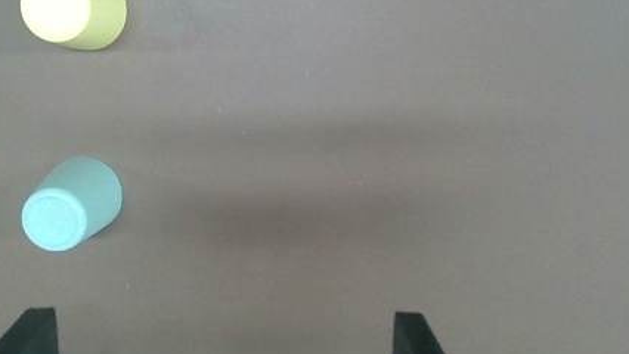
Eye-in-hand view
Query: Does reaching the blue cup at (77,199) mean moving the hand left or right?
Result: Left.
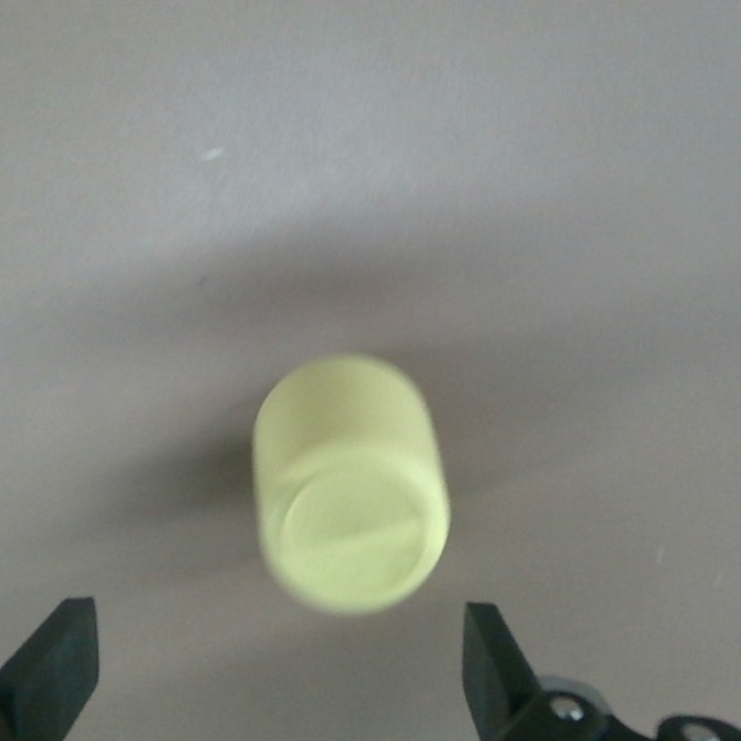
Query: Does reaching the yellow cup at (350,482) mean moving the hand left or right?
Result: Right.
